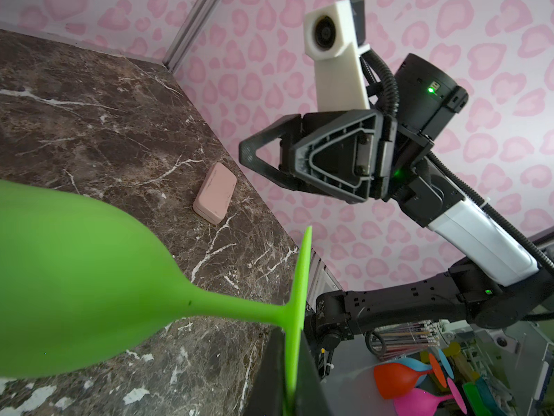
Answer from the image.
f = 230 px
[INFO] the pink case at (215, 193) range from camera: 53 centimeters
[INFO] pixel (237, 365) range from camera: 40 centimeters
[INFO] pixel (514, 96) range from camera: 51 centimeters
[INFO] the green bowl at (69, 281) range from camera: 9 centimeters
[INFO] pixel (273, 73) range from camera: 67 centimeters
